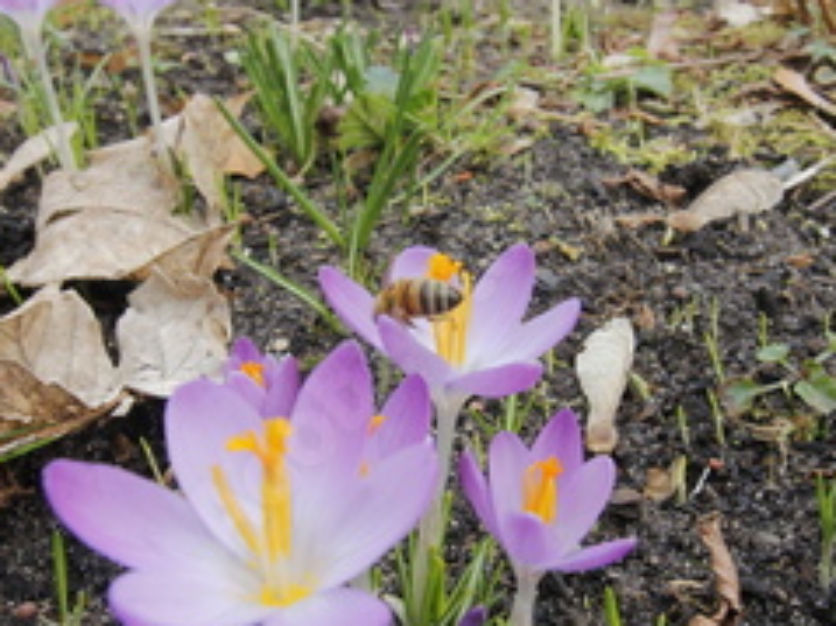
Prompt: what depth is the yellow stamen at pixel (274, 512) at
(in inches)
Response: 8.8

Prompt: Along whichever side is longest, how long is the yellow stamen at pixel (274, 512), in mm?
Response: 31

